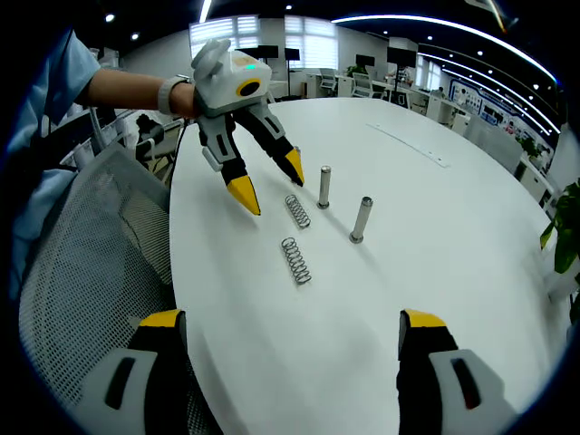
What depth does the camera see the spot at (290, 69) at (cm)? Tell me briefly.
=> Its depth is about 355 cm.
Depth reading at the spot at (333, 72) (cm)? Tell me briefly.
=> The depth is 307 cm.
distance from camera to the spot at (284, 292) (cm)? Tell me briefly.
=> About 18 cm.
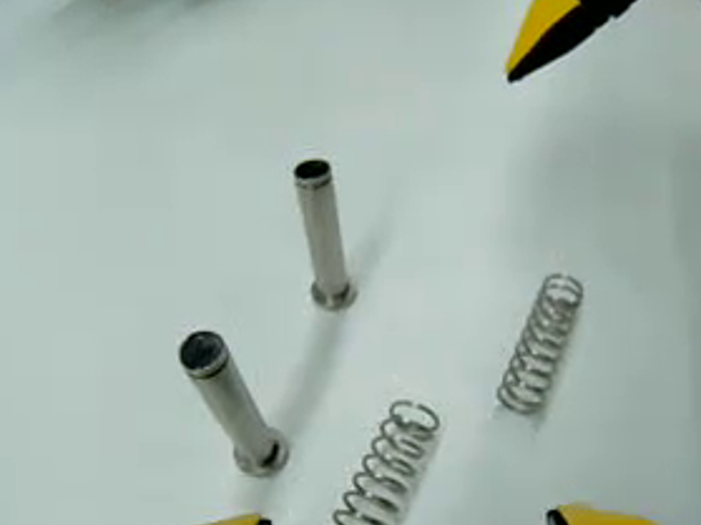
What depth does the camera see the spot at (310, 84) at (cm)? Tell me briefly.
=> Its depth is about 33 cm.
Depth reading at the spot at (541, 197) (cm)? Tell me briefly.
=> The depth is 24 cm.
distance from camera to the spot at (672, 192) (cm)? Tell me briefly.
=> About 23 cm.
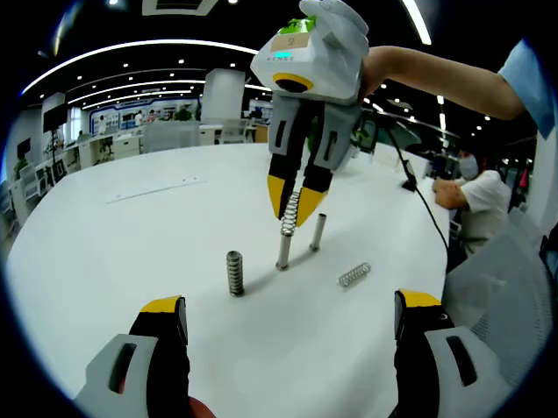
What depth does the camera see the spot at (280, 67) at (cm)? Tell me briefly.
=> Its depth is about 9 cm.
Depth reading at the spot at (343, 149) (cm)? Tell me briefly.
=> The depth is 15 cm.
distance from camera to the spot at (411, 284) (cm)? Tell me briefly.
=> About 21 cm.
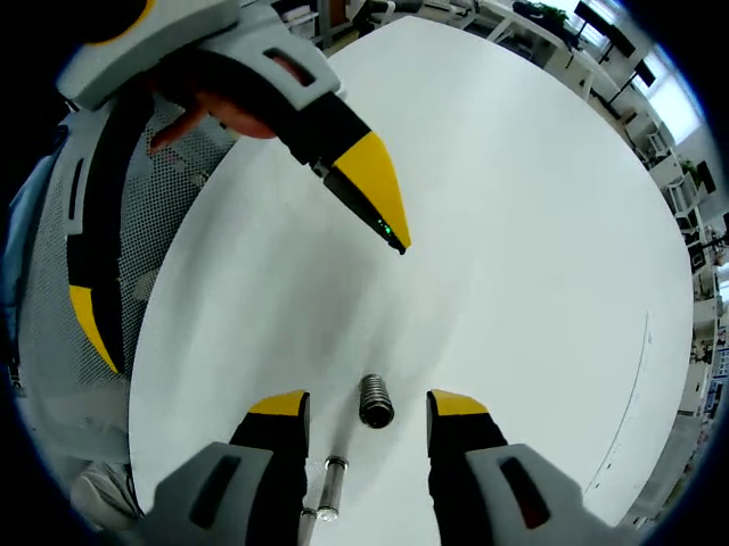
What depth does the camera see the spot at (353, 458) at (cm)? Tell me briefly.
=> Its depth is about 14 cm.
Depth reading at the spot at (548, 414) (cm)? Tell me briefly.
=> The depth is 15 cm.
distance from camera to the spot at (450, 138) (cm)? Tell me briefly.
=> About 19 cm.
